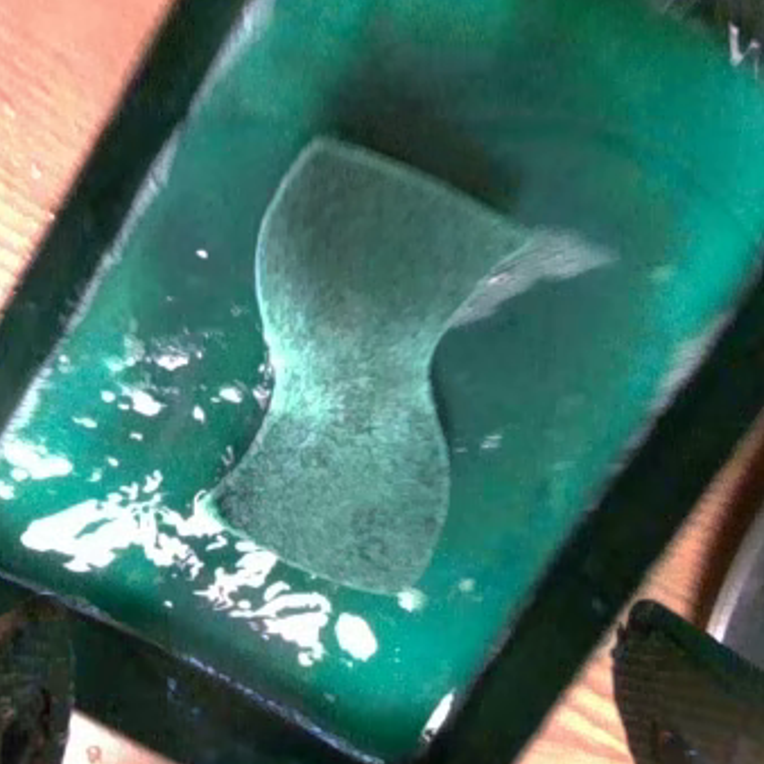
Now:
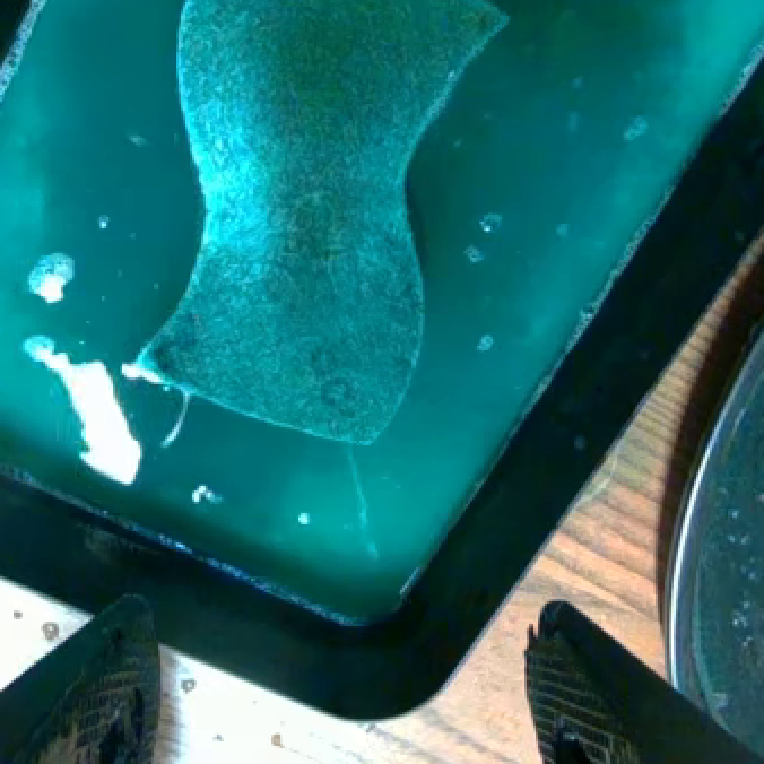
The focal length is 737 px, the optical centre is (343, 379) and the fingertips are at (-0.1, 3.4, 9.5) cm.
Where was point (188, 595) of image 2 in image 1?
[225, 724]
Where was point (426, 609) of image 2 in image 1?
[450, 751]
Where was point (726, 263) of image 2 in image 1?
[727, 451]
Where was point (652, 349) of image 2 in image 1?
[663, 516]
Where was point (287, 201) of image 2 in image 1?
[338, 382]
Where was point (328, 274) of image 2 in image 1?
[370, 447]
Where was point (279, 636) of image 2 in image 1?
out of view
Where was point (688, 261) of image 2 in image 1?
[693, 444]
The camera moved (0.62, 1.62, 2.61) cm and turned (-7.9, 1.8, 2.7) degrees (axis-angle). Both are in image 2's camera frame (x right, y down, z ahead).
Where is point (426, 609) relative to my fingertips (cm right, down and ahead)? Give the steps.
Same point in image 1: (450, 751)
Lens distortion: small, but the point shifts too little to triangulate reliably
Depth by eye: about 23.4 cm
Right of the camera = (x - centre x) * depth / focal length = (426 - 343) * 23.4 / 737 = 2.6 cm
Down from the camera = (y - centre y) * depth / focal length = (609 - 379) * 23.4 / 737 = 7.3 cm
Offset = (right, down, depth) - fingertips = (2.6, 7.3, 23.4) - (-0.1, 3.4, 9.5) = (2.7, 3.9, 13.9) cm
If I closed now, would that point be between the fingertips? no
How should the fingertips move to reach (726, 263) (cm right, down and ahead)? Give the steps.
Same point in image 1: (727, 451)
Lens distortion: small
Without the rotation = (727, 451) rotated by (7.9, -1.8, -2.7) degrees = (698, 332)
Shift in y = 332 - 263 = 69 px
Pixels from centre = 332 - 379 = -47 px
Depth = (focal length * move down - pixels from centre * move ahead) / shift = (737 * 1.62 - (-47) * 2.61) / 69 = (1193.94 - (-122.67)) / 69 = 1316.61 / 69 = 19.1 cm
Right of the camera = (x - centre x) * depth / focal length = (726 - 343) * 19.1 / 737 = 9.9 cm
Down from the camera = (y - centre y) * depth / focal length = (263 - 379) * 19.1 / 737 = -3.0 cm
Offset = (right, down, depth) - fingertips = (9.9, -3.0, 19.1) - (-0.1, 3.4, 9.5) = (10.0, -6.4, 9.6) cm
If I closed now, would that point be between the fingertips? no
